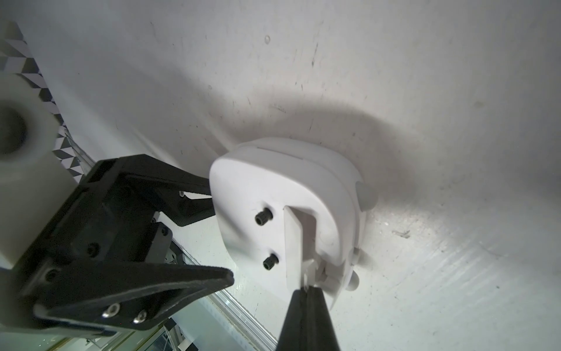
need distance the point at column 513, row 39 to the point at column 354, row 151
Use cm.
Roughly 6.1 centimetres.
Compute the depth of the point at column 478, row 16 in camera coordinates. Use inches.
It's 2.5 inches away.
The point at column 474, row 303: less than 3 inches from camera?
nope
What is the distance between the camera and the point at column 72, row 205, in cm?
The depth is 12.2 centimetres.
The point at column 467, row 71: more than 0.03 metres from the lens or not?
yep
